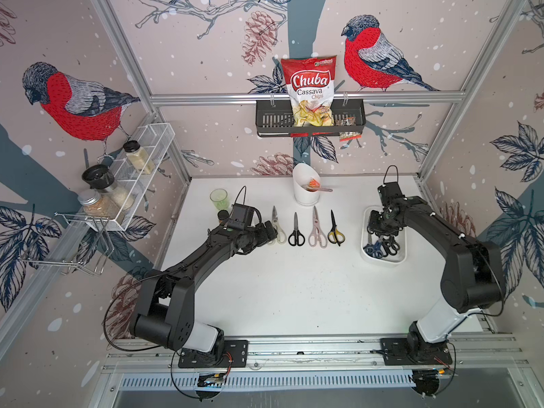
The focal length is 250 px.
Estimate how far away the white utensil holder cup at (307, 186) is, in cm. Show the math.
Actual span ~ 19.2 cm
Opposite edges: (307, 164), (307, 207)
Span in the image = 207 - 164 = 43 px
Distance = focal length * actual span / span in the image = 250 * 19.2 / 43 = 111.6 cm
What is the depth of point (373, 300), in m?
0.851
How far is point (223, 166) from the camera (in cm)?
123.8
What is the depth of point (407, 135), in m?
1.135
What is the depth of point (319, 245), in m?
0.987
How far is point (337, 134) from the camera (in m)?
0.923
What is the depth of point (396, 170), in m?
0.817
